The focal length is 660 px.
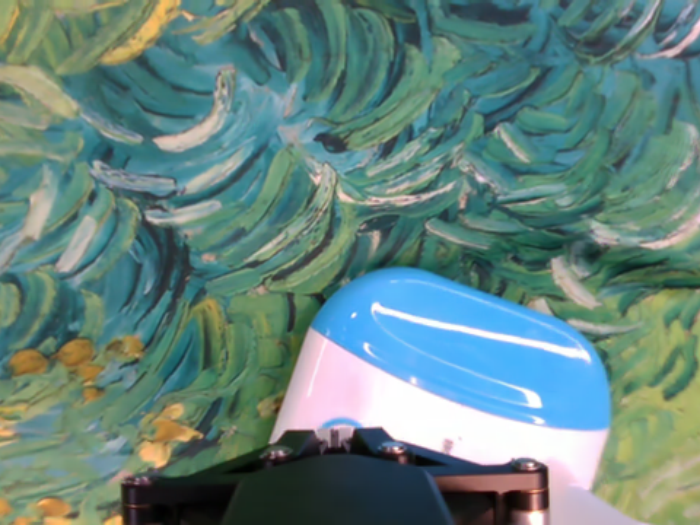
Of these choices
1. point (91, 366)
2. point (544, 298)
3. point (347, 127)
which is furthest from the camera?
point (544, 298)

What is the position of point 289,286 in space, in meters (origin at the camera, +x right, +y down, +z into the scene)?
(-0.029, 0.011, 0.313)

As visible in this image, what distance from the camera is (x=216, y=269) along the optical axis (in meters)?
0.306

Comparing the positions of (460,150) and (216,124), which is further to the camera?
(460,150)

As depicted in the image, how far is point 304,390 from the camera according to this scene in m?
0.295

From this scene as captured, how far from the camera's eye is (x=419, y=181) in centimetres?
32.4

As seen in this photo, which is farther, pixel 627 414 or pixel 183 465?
pixel 627 414

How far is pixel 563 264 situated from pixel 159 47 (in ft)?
0.730

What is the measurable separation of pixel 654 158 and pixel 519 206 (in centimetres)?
7.8

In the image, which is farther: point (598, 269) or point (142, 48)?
point (598, 269)

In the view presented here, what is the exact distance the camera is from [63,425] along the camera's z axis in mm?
295

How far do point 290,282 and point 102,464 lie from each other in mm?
119

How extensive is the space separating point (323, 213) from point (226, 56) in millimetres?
85

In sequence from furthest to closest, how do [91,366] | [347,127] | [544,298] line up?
[544,298], [347,127], [91,366]

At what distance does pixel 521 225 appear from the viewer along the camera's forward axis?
1.096 feet

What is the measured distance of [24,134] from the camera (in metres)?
0.289

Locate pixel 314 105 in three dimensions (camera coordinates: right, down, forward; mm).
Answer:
(-17, -74, 313)

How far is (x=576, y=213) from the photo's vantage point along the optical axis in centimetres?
34.0

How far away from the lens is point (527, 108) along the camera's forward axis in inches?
13.12

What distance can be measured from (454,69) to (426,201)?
2.61 inches

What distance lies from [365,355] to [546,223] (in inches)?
4.68

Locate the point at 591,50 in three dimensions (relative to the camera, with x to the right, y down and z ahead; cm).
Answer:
(12.2, -10.7, 33.9)

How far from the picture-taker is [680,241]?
351 mm
